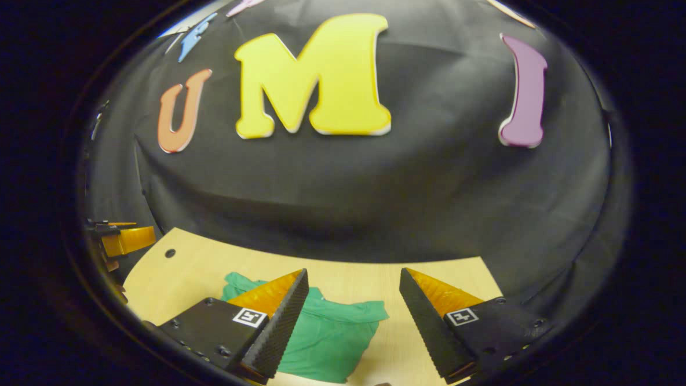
Depth to the spot at pixel (474, 192), please. Report lengths in cm. No need to be exact. Answer: Maybe 33 cm.
How far from the camera would you say the spot at pixel (273, 80) is in cm? No need to be exact. Answer: Roughly 29 cm.
How far is the spot at pixel (375, 96) from me, looking through this camera in cm? No need to be exact. Answer: The camera is 28 cm from the spot at pixel (375, 96).
